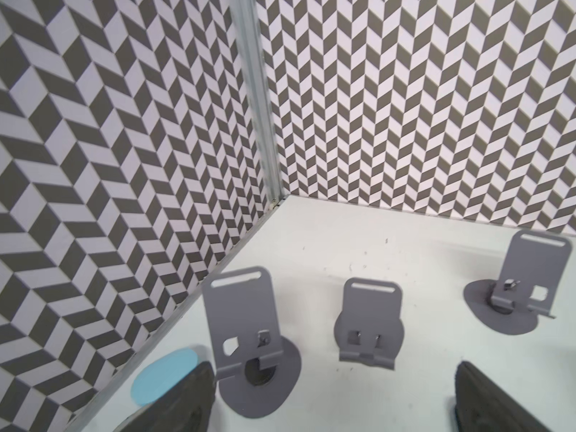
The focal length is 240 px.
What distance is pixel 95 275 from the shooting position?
320 mm

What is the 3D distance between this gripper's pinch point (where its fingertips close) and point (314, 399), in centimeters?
18.5

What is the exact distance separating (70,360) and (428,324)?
41.7cm

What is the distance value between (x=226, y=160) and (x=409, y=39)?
0.37 meters

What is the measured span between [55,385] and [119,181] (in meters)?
0.22

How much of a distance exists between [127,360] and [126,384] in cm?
9.7

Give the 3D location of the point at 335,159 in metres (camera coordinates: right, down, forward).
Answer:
(0.111, -0.113, 0.530)

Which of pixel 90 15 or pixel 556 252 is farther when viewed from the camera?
pixel 90 15

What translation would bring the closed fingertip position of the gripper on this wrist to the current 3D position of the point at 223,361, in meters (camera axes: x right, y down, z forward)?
(-0.070, 0.063, 0.128)

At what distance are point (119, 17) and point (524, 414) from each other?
0.43 meters

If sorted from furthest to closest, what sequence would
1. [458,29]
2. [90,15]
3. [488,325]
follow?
1. [458,29]
2. [90,15]
3. [488,325]

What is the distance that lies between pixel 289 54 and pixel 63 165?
37.9 centimetres

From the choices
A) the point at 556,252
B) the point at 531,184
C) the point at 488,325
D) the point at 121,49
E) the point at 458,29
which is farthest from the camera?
the point at 531,184

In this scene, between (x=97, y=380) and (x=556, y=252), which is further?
(x=97, y=380)

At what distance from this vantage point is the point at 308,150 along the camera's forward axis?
21.72 inches

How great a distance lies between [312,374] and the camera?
251 mm

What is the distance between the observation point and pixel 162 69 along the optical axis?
14.28 inches

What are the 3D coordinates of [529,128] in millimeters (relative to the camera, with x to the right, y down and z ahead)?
(395, -137, 346)

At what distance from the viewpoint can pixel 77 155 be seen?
295 millimetres

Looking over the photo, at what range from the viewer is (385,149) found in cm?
46.9

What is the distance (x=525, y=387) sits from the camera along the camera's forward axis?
7.79 inches

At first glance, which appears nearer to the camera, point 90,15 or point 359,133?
point 90,15

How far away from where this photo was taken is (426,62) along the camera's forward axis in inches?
14.96

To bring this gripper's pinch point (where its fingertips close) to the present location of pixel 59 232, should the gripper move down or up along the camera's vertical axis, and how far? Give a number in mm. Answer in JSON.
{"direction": "up", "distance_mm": 40}

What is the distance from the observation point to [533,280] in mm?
221

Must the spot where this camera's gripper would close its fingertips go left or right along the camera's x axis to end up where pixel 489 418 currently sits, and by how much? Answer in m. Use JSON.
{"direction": "right", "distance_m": 0.042}

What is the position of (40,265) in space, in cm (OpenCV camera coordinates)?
(-23.3, 4.7, 27.6)
